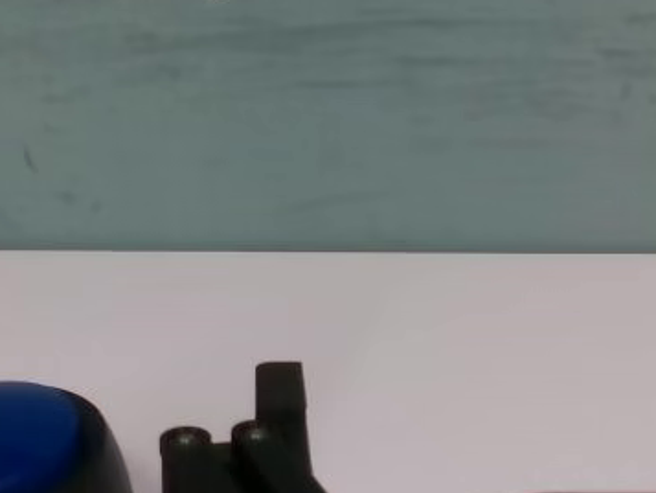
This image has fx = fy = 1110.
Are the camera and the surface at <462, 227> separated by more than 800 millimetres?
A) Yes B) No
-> B
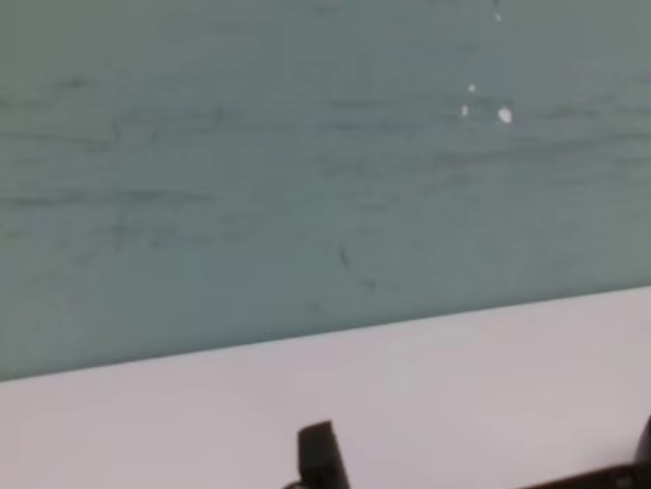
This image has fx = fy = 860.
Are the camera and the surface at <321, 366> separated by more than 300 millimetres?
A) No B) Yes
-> B
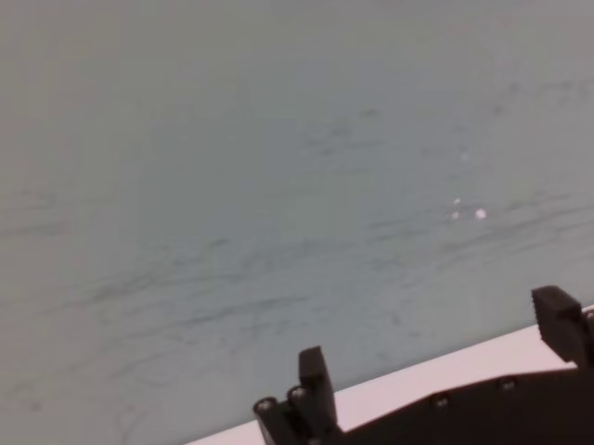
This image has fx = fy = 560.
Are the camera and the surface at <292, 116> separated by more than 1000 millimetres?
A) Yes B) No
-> B
